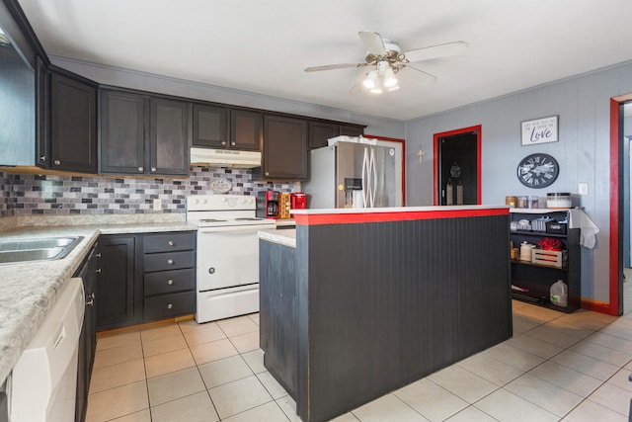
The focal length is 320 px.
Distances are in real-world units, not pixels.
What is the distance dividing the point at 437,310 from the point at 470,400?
0.53 metres

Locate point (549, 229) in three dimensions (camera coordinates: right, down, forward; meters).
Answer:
(2.51, 0.20, 3.45)

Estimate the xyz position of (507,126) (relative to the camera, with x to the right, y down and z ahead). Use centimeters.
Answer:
(242, -107, 405)

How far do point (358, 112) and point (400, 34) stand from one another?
2.28 meters

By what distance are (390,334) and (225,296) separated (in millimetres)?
1777

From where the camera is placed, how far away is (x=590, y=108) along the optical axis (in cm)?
332

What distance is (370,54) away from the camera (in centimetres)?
255

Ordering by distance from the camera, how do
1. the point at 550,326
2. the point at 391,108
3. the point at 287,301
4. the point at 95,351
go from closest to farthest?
the point at 287,301
the point at 95,351
the point at 550,326
the point at 391,108

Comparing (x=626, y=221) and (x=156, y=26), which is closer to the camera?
(x=156, y=26)

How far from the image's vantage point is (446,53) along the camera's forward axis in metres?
2.30

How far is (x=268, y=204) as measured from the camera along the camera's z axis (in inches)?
151

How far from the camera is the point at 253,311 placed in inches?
129

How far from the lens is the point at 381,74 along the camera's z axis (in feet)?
8.71

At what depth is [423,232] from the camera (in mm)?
2064

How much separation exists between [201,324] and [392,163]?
115 inches

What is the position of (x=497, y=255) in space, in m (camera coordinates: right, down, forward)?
(1.43, 0.35, 2.54)

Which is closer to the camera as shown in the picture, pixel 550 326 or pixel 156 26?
pixel 156 26

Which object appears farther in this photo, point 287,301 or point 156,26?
point 156,26

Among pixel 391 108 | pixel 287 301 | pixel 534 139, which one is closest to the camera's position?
pixel 287 301

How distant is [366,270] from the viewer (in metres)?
1.83

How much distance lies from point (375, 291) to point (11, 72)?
9.51 feet

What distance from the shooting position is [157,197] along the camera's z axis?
340 cm

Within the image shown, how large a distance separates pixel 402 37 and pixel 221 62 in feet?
5.48
